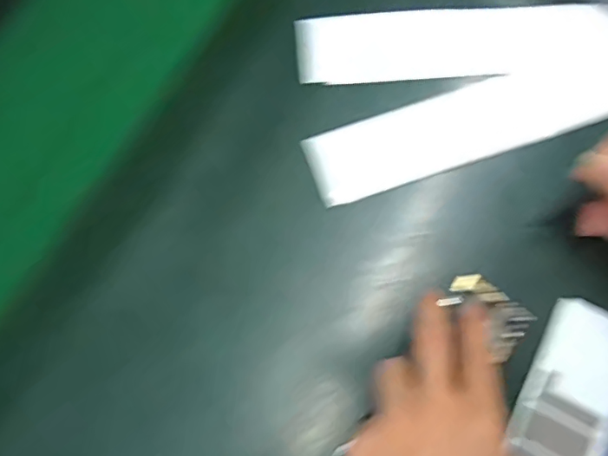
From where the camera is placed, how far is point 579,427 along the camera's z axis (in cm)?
29.2

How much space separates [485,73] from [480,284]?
14.5cm

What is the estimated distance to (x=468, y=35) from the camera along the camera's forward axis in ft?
1.178

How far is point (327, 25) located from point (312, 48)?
19 mm

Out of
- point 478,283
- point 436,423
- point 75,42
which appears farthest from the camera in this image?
point 75,42

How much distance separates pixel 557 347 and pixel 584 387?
26mm

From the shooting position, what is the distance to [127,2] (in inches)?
17.29

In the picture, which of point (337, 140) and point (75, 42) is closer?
point (337, 140)

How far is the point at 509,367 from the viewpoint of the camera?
30.5 centimetres

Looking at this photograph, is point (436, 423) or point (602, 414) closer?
point (436, 423)

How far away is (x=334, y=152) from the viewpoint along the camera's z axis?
34.4 centimetres

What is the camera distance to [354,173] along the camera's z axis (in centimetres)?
34.0

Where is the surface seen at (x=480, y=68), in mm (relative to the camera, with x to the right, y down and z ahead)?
(120, -108, 354)

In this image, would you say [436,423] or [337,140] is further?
[337,140]

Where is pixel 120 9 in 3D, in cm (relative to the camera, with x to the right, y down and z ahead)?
(-14.4, -17.4, 43.9)

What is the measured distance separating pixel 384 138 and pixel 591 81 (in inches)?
5.93

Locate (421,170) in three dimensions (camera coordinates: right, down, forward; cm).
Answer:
(7.7, -3.8, 34.3)

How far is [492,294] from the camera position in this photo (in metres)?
0.314

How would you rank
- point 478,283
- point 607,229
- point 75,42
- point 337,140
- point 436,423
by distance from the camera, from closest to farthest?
point 436,423 < point 607,229 < point 478,283 < point 337,140 < point 75,42

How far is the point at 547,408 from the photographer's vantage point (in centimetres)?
29.8

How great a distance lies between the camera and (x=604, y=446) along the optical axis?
290mm

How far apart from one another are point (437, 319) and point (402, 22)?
8.06 inches

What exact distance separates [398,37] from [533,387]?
0.239 metres
